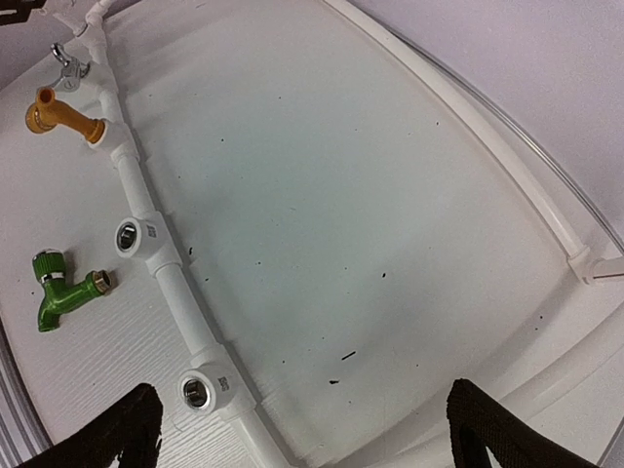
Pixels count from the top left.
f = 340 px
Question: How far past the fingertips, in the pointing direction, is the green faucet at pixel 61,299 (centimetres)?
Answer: 16.3 centimetres

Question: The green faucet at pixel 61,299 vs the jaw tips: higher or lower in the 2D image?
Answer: Higher

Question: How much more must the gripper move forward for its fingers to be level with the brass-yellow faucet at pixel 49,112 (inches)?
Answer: 8.6 inches

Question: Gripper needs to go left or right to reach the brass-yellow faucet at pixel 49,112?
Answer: Left

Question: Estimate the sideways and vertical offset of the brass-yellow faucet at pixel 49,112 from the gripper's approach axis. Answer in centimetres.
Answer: Left 25.6 centimetres; up 8.4 centimetres

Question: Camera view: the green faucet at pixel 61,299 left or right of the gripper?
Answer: Left

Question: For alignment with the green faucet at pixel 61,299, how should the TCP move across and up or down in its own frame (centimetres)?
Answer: Left 25.5 centimetres; down 9.9 centimetres

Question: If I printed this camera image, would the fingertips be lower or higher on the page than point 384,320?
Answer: Lower

